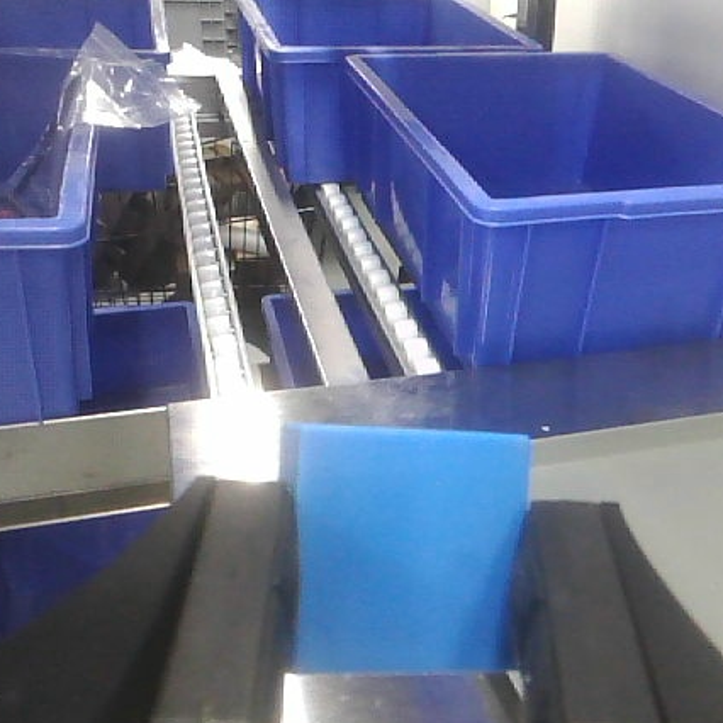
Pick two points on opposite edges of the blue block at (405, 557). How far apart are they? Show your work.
True size: about 3.5 cm
Edges: (403, 675), (409, 430)
Size in pixels = sqrt((409 - 403)^2 + (675 - 430)^2) = 245 px
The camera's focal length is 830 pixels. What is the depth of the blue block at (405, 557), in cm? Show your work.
Distance = focal length * true size / size in pixels = 830 * 3.5 / 245 = 11.9 cm
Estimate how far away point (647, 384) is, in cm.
65.8
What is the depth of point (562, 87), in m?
1.042
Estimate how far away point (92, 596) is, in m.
0.089
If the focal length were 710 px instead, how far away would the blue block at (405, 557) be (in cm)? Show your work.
Distance = focal length * true size / size in pixels = 710 * 3.5 / 245 = 10.1 cm
